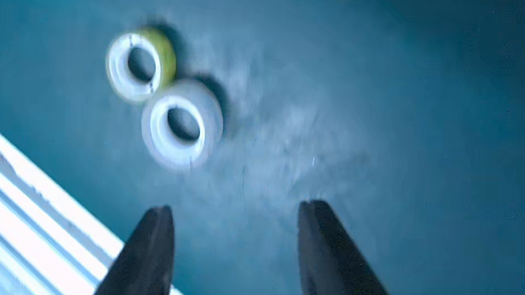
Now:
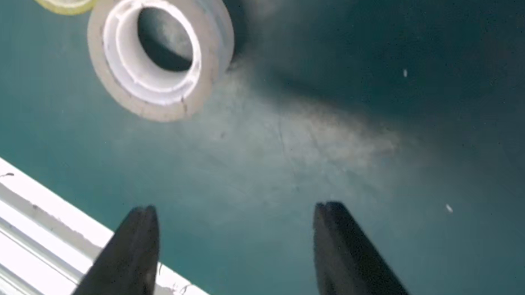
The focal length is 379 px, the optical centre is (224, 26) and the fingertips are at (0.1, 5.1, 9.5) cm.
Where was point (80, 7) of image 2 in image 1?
[141, 101]
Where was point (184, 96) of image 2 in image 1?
[191, 159]
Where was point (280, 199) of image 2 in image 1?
[238, 231]
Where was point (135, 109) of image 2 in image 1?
[161, 163]
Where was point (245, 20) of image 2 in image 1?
[229, 119]
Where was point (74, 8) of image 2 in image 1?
[137, 101]
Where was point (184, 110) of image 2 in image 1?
[190, 167]
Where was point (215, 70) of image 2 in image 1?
[210, 146]
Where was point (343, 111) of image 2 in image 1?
[279, 179]
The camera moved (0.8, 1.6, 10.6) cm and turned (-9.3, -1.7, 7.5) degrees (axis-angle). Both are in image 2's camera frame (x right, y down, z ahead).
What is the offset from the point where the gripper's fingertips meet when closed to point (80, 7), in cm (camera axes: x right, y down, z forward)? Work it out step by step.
In image 1: (141, 101)
Lens distortion: small
Corrected for the turn = (141, 101) rotated by (9.3, 1.7, -7.5) degrees = (161, 48)
Shift in x = 161 - 80 = 81 px
Pixels from centre = 161 - 224 = -63 px
Depth = (focal length × move right - pixels from centre × move ahead) / shift = (379 × 0.8 - (-63) × 10.6) / 81 = (303.2 - (-667.8)) / 81 = 971 / 81 = 12.0 cm
Right of the camera = (x - centre x) × depth / focal length = (80 - 224) × 12.0 / 379 = -4.6 cm
Down from the camera = (y - centre y) × depth / focal length = (7 - 26) × 12.0 / 379 = -0.6 cm
From the fingertips = (right, down, depth) - fingertips = (-4.6, -0.6, 12.0) - (0.1, 5.1, 9.5) = (-4.7, -5.7, 2.5) cm
Would closing now pinch that exact spot? no
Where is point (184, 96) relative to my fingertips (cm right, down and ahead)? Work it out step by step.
In image 1: (191, 159)
Lens distortion: small
Corrected for the turn = (191, 159) rotated by (9.3, 1.7, -7.5) degrees = (216, 95)
Shift in x = 216 - 184 = 32 px
Pixels from centre = 216 - 224 = -8 px
Depth = (focal length × move right - pixels from centre × move ahead) / shift = (379 × 0.8 - (-8) × 10.6) / 32 = (303.2 - (-84.8)) / 32 = 388 / 32 = 12.1 cm
Right of the camera = (x - centre x) × depth / focal length = (184 - 224) × 12.1 / 379 = -1.3 cm
Down from the camera = (y - centre y) × depth / focal length = (96 - 26) × 12.1 / 379 = 2.2 cm
From the fingertips = (right, down, depth) - fingertips = (-1.3, 2.2, 12.1) - (0.1, 5.1, 9.5) = (-1.4, -2.9, 2.6) cm
Would closing now pinch that exact spot? no
